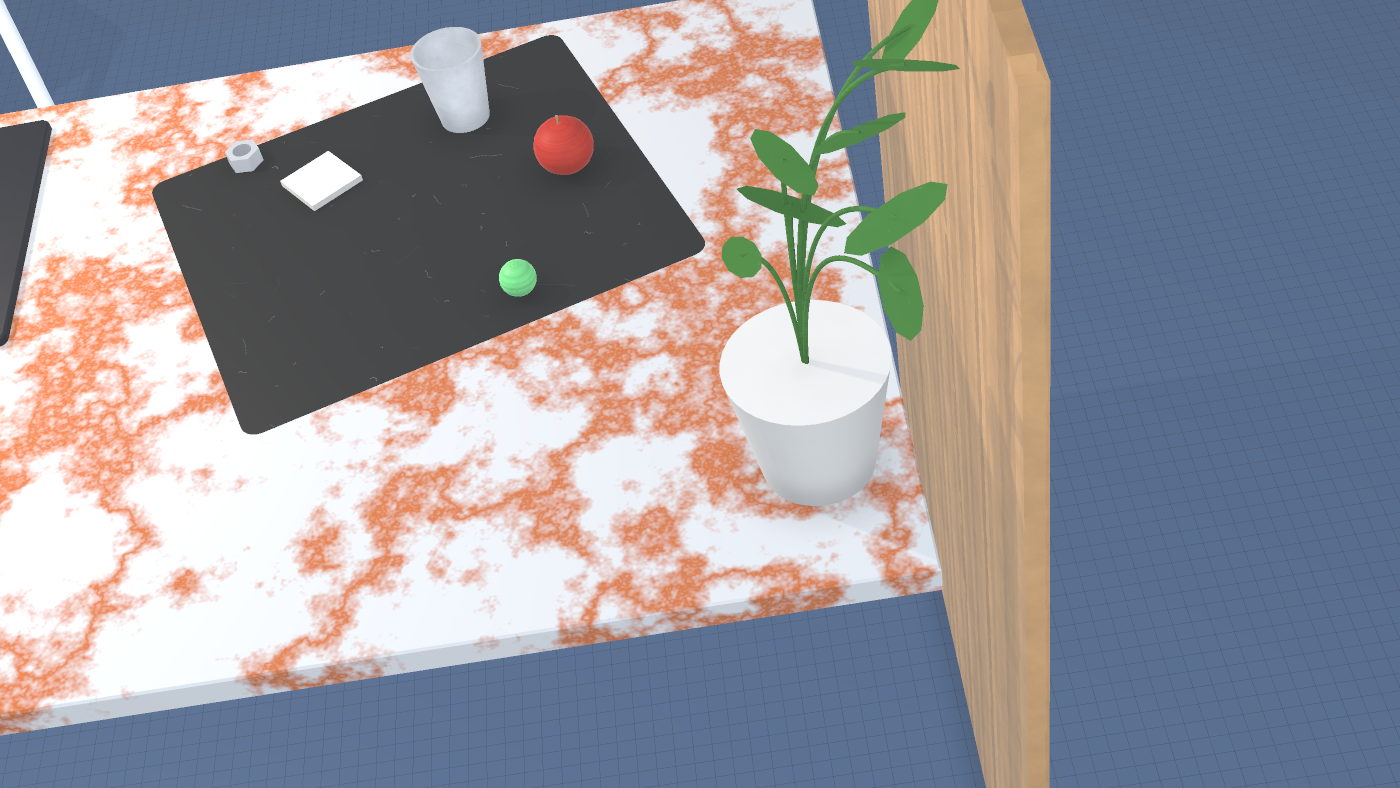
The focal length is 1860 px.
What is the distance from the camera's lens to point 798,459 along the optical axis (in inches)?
58.45

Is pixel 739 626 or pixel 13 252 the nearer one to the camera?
pixel 13 252

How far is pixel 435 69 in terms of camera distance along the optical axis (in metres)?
1.881

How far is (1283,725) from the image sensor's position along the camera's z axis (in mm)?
2201

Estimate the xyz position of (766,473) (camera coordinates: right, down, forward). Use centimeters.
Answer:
(5.5, 6.6, 154.0)

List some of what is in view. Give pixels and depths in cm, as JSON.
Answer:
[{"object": "nut", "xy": [244, 156], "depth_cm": 194.6}, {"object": "cup", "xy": [453, 77], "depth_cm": 188.7}]

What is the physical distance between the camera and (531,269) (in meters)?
1.751

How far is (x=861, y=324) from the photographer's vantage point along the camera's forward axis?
59.27 inches

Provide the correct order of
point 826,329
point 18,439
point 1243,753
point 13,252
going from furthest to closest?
1. point 1243,753
2. point 13,252
3. point 18,439
4. point 826,329

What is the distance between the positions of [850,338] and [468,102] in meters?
0.613

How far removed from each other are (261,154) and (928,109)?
74.5 cm

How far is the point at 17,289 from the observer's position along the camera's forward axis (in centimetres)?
187.0

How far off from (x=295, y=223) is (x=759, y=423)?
65.8 cm

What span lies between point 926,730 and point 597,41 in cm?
91.6

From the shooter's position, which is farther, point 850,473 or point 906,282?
point 850,473

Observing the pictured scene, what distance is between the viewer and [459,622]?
1513mm

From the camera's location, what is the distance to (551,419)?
1653 mm

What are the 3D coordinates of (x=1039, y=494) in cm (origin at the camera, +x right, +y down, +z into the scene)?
(25.8, 7.6, 141.0)
